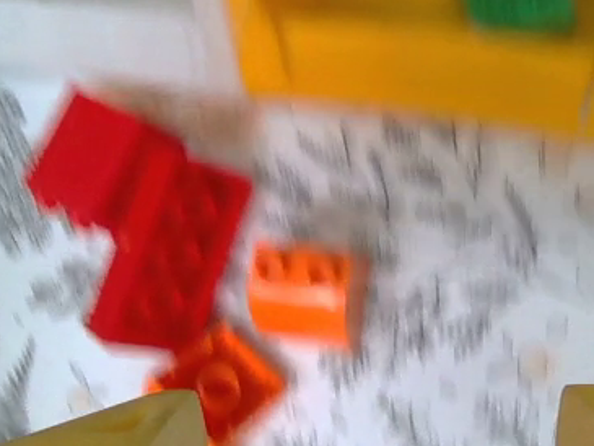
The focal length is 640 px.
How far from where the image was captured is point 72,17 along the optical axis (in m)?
0.213

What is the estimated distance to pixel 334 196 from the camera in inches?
8.77

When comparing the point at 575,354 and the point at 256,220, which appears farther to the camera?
the point at 256,220

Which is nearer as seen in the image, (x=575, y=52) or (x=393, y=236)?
(x=575, y=52)

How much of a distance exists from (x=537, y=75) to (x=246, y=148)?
110 millimetres

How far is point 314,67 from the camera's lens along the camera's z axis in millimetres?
189

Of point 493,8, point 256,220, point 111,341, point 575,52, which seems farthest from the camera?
point 256,220

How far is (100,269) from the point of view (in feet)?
0.814

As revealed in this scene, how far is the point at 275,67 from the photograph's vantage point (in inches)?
7.56

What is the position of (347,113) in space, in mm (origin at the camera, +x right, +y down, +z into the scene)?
(18, -39, 225)

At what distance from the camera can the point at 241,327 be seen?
228 mm

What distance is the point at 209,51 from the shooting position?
0.644 feet

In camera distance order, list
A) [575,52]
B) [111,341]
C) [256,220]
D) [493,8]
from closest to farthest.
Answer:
[575,52] → [493,8] → [111,341] → [256,220]

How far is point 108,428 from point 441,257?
0.145 meters

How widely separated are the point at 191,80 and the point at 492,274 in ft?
0.382

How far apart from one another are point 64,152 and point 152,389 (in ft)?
0.274

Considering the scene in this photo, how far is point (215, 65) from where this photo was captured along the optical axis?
0.655 feet

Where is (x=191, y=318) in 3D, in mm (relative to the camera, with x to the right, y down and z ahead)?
(-35, 31, 220)

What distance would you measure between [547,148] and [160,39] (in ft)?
0.429

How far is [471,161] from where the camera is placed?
0.686 feet

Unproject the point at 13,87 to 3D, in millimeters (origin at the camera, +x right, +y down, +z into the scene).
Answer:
(-115, -56, 271)

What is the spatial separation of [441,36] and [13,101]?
0.604 ft

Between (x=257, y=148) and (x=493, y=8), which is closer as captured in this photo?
(x=493, y=8)
